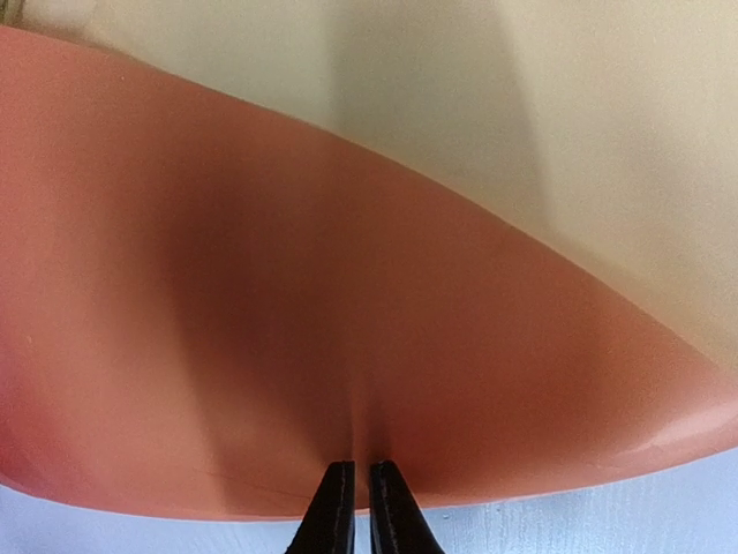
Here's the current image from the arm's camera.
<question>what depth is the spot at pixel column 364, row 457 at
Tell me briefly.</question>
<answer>Roughly 9 centimeters.</answer>
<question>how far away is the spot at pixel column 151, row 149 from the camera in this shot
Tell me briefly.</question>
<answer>Roughly 9 centimeters.</answer>
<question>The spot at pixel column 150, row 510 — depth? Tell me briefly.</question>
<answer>Somewhere near 12 centimeters.</answer>
